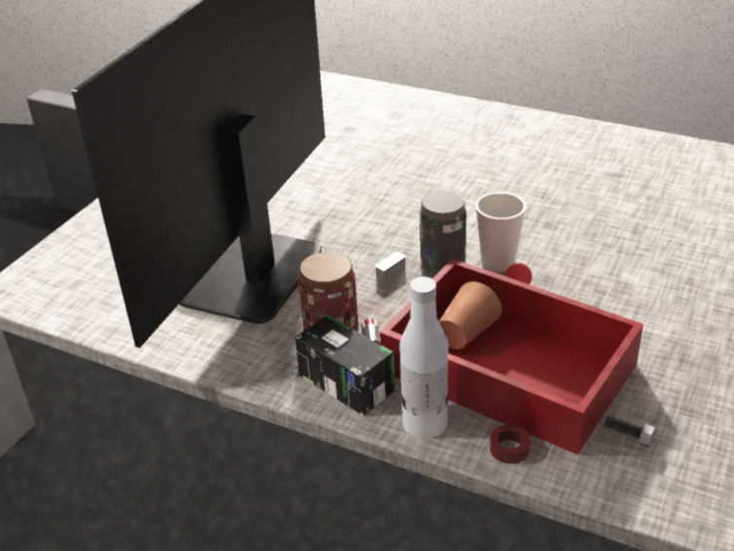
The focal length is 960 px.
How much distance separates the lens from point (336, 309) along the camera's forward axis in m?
1.367

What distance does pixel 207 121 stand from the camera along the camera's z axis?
1337mm

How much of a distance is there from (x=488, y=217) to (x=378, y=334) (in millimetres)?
255

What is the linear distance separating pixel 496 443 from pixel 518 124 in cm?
89.3

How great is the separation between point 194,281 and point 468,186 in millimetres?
596

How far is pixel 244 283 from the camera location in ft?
5.042

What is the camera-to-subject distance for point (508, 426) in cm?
124.9

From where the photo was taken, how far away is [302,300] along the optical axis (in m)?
1.381

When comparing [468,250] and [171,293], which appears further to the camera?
[468,250]

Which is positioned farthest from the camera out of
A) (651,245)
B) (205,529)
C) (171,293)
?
(205,529)

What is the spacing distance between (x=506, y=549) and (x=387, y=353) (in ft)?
3.762

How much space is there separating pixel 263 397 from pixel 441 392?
265 millimetres

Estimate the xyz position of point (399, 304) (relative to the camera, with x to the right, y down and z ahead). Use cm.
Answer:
(5.1, 4.5, 149.2)

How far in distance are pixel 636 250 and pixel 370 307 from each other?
1.489 ft

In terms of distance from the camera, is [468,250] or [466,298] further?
[468,250]

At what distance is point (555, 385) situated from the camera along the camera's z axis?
4.361 feet

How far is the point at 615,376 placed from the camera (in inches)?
49.98

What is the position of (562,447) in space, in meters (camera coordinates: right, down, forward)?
(0.251, 0.221, 1.238)

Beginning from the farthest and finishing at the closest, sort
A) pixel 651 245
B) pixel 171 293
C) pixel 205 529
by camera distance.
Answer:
pixel 205 529 → pixel 651 245 → pixel 171 293

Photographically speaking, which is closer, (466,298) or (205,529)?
(466,298)

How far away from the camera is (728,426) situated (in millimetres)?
1257

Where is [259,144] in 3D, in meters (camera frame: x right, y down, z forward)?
(-0.161, -0.196, 1.439)

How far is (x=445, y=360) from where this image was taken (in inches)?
47.33
